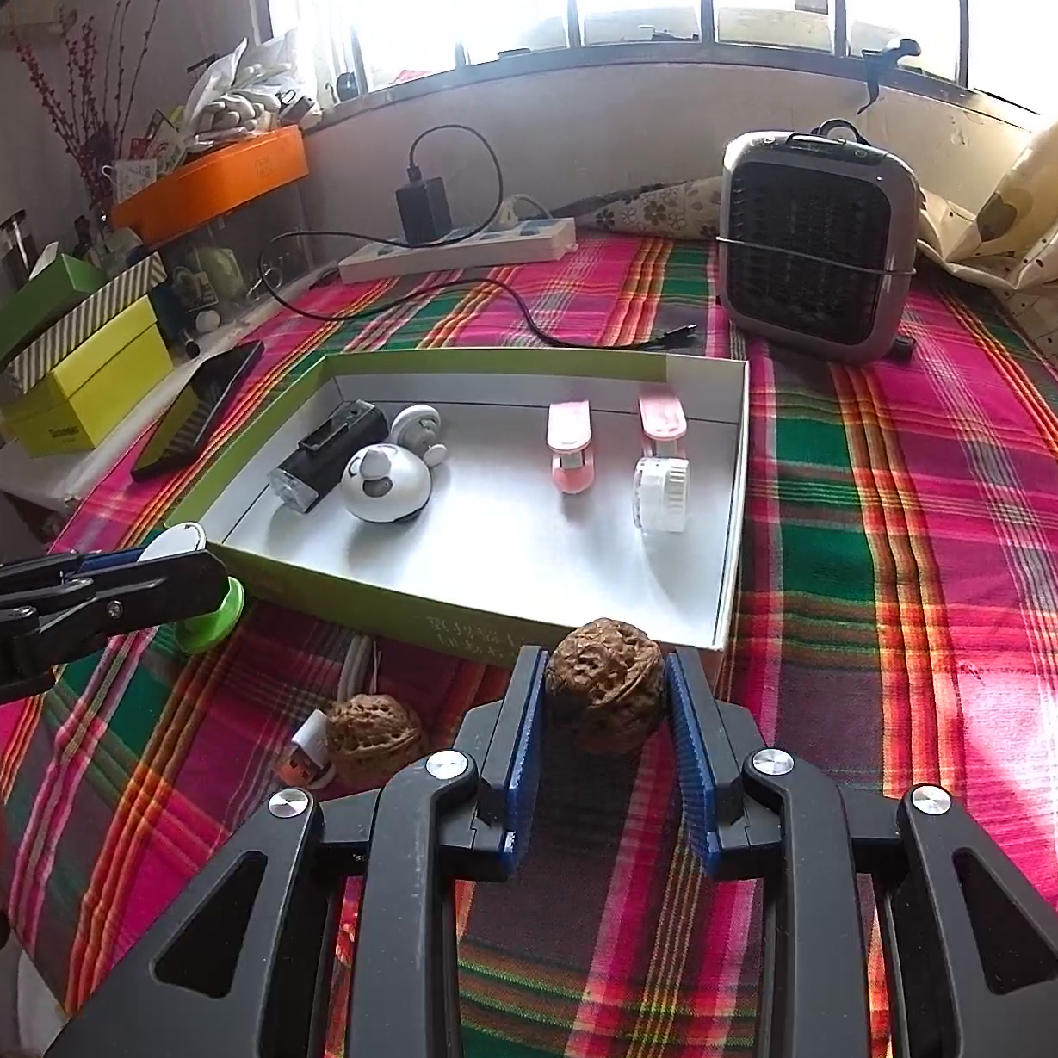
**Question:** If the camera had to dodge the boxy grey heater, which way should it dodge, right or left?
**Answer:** Left

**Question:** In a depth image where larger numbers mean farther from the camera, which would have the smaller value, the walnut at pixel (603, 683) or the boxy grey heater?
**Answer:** The walnut

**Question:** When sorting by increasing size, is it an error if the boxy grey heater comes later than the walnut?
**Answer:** No

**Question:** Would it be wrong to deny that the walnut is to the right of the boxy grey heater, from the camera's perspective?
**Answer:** No

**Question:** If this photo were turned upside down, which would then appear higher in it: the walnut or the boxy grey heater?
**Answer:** The walnut

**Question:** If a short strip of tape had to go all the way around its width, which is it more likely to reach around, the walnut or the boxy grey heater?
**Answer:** The walnut

